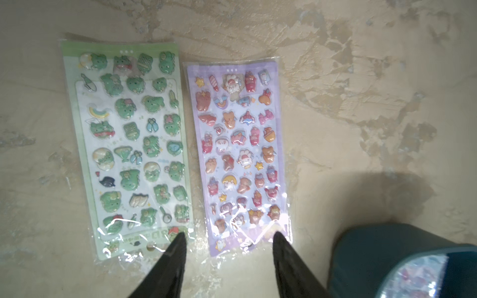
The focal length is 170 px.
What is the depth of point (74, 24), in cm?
14.2
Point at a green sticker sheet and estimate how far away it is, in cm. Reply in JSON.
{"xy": [123, 80], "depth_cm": 15.3}
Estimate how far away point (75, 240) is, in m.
0.165
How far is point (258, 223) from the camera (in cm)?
19.6
